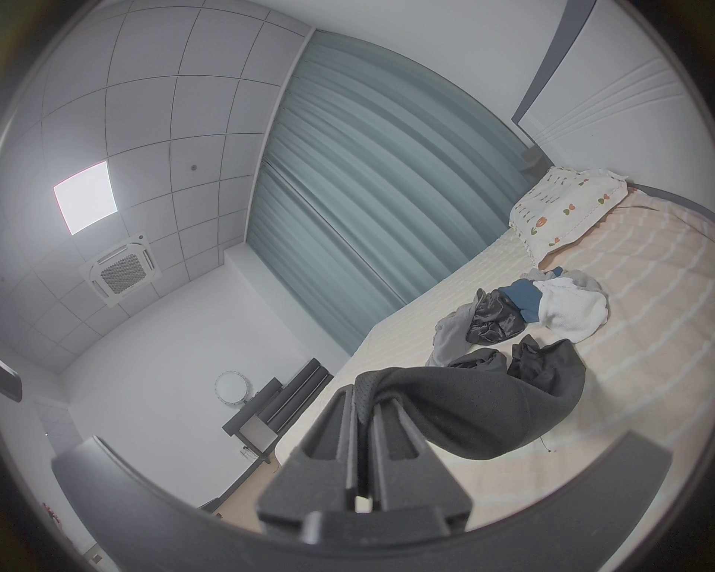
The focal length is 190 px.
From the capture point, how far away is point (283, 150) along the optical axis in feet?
6.156

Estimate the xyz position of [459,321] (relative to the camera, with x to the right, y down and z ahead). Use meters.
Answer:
(0.310, 0.106, 0.536)

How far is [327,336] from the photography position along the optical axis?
3.124 meters

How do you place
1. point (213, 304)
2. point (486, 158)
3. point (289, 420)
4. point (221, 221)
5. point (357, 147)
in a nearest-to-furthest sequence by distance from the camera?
1. point (486, 158)
2. point (357, 147)
3. point (289, 420)
4. point (221, 221)
5. point (213, 304)

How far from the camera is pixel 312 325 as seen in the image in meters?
3.089

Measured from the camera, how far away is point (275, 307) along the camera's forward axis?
115.41 inches

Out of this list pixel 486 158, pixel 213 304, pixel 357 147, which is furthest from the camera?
pixel 213 304

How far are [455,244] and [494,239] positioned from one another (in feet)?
1.040

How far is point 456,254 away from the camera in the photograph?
1499 millimetres

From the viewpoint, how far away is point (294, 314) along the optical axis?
9.930 ft

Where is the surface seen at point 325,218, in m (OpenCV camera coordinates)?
(-0.345, -0.747, 2.046)

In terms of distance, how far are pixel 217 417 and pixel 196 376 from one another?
26.11 inches

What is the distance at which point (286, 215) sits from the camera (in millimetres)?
2344

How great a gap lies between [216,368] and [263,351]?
791 millimetres

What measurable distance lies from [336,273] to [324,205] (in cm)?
83.0

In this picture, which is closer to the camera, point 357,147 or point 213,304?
point 357,147

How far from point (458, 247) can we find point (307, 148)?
1.780 meters

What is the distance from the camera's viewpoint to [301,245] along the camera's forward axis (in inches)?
96.89

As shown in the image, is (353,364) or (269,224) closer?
(353,364)

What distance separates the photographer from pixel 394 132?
126.8 cm

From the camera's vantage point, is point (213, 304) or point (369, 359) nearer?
point (369, 359)

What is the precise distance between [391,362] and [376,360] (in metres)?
0.192

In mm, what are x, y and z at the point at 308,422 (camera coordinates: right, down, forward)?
(-306, 849, 1037)
